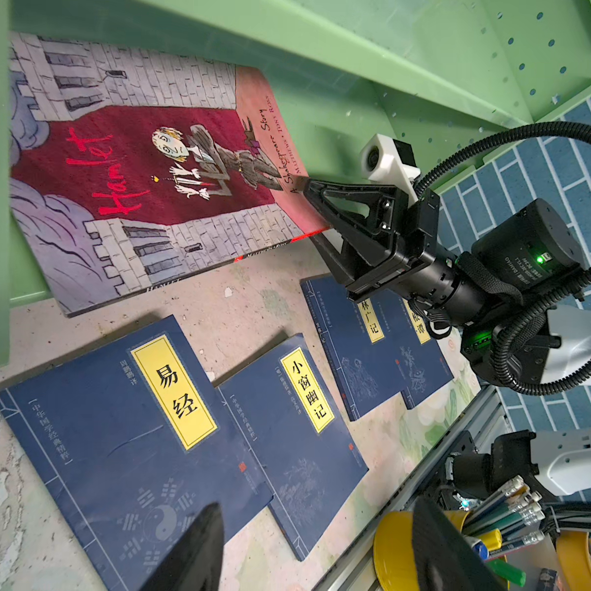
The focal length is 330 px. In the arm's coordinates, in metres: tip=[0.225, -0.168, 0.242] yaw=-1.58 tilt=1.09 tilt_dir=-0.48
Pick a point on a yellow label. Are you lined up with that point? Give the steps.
Yellow label: at (157, 360)
Where the gripper would land if it went straight down: (115, 502)
Gap right in the picture ≈ 0.008 m
Gap up in the picture ≈ 0.101 m
Picture right, in the arm's axes = (cos(yaw), sin(yaw)) = (cos(-1.58), sin(-1.58)) = (-0.009, -1.000)
Picture up, in the arm's axes = (-sin(yaw), cos(yaw)) = (1.000, -0.009)
Move = gap right · picture right + gap up · picture up = 0.008 · (-0.009, -1.000) + 0.101 · (1.000, -0.009) = (0.101, -0.009) m
New position = tip + move = (0.225, -0.168) + (0.101, -0.009) = (0.326, -0.177) m
Length of the move = √(0.101² + (-0.009)²) = 0.101 m
Lined up (within 0.02 m)? 0.101 ≥ 0.02, so no
